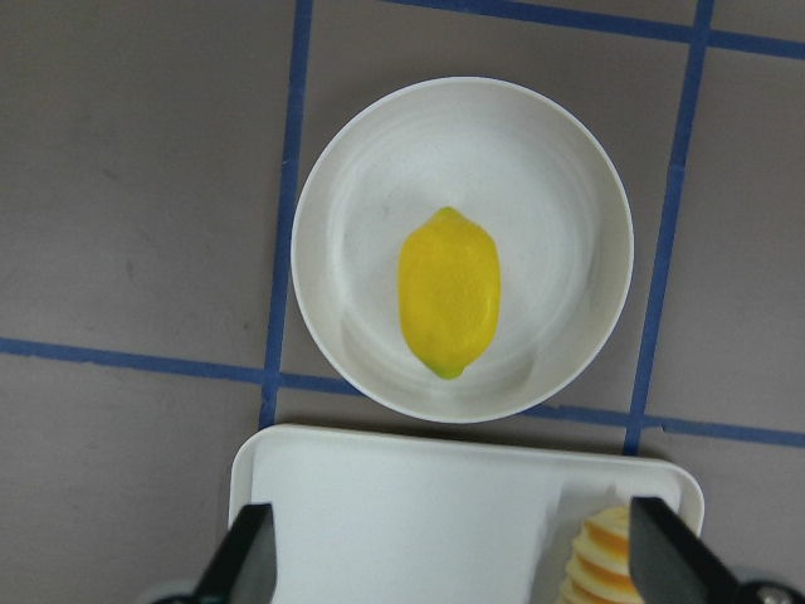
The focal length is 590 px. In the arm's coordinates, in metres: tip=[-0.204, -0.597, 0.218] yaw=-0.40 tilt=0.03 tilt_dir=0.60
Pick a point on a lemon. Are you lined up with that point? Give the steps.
Lemon: at (448, 271)
Where the gripper would land: (420, 365)
Error right in the picture ≈ 0.015 m
Error up in the picture ≈ 0.060 m
Picture right, in the arm's axes = (cos(yaw), sin(yaw)) = (cos(-0.40), sin(-0.40)) = (0.921, -0.389)
Picture up, in the arm's axes = (-sin(yaw), cos(yaw)) = (0.389, 0.921)
Move = error right × picture right + error up × picture up = 0.015 × (0.921, -0.389) + 0.060 × (0.389, 0.921) = (0.037, 0.049) m
Target = tip + move = (-0.204, -0.597) + (0.037, 0.049) = (-0.167, -0.548) m
Length of the move = √(0.037² + 0.049²) = 0.061 m
Lined up (within 0.02 m)? 0.061 ≥ 0.02, so no
